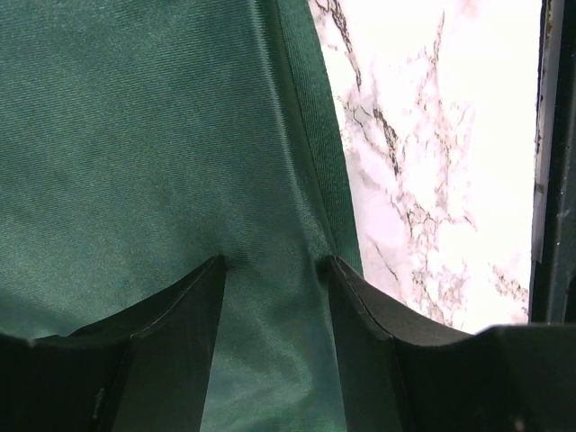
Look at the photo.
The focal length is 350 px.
camera range gap the spot at pixel (550,238) over the spot at pixel (280,160) = 5.2cm
foreground pick, the spot at pixel (50,238) vs the spot at pixel (463,240) = the spot at pixel (50,238)
lens-to-spot at pixel (239,103) distance = 12.3cm
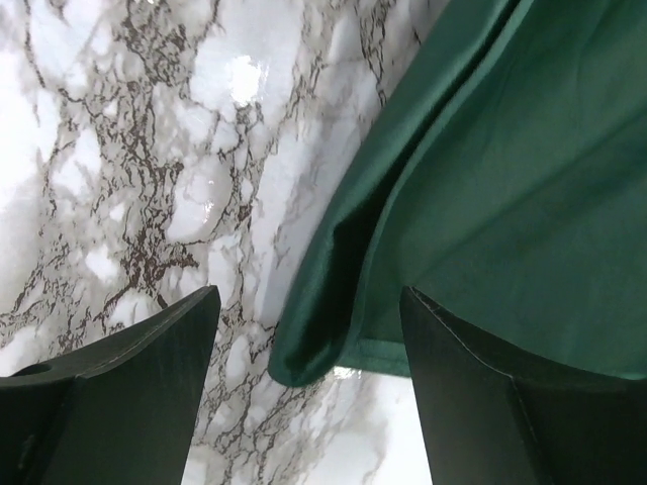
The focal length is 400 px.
camera range gap the spot at pixel (401,67) over the spot at pixel (22,141) = 2.7cm
foreground pick, the spot at pixel (504,224) vs the spot at pixel (13,237) = the spot at pixel (13,237)
lens-to-spot at pixel (382,341) distance = 19.5cm
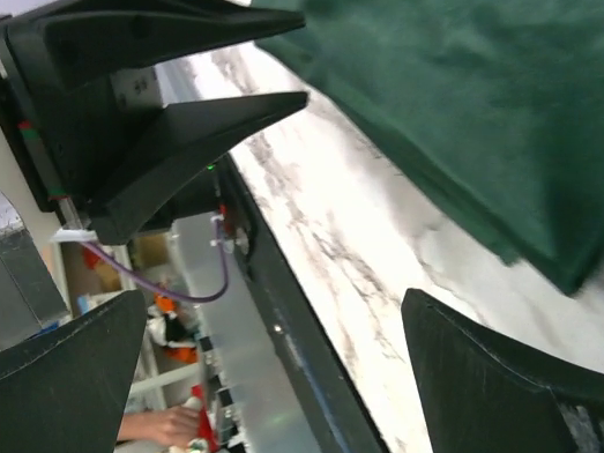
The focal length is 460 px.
camera range gap the spot at pixel (416,138) over the spot at pixel (101,52) = 4.9cm
foreground pick, the spot at pixel (216,230) vs the spot at pixel (356,133) = the spot at pixel (356,133)
lens-to-spot at pixel (282,16) distance = 20.1cm
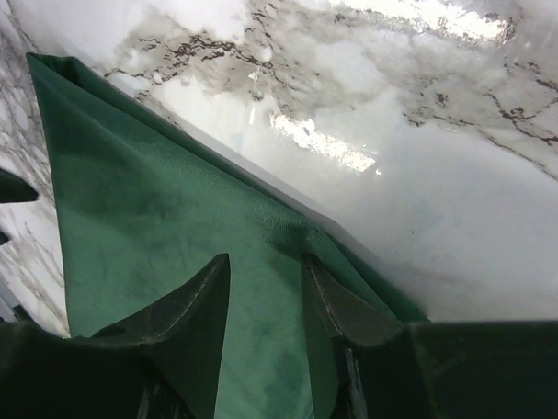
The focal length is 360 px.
foreground pick, the spot at pixel (313,126) vs the spot at pixel (196,132) = the spot at pixel (313,126)
lens-to-spot at pixel (324,379) distance = 8.4cm
